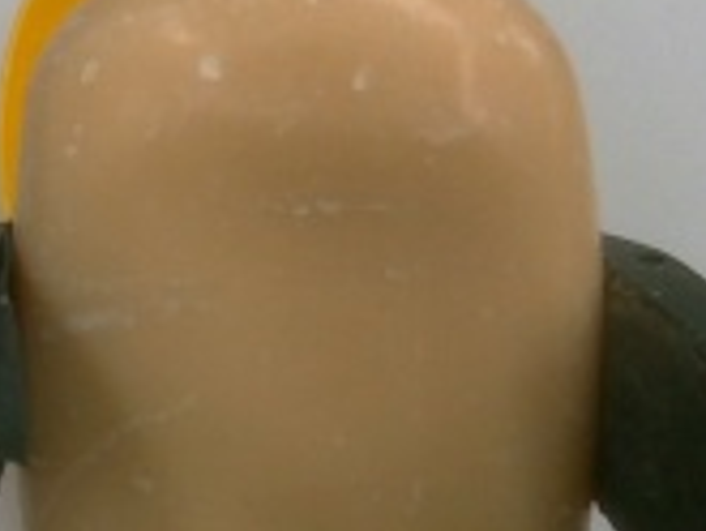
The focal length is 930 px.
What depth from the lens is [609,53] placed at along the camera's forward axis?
0.25 m

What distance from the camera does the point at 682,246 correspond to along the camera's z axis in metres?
0.24

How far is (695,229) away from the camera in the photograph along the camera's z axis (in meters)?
0.24

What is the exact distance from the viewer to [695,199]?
247 mm

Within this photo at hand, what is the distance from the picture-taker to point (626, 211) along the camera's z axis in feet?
0.79
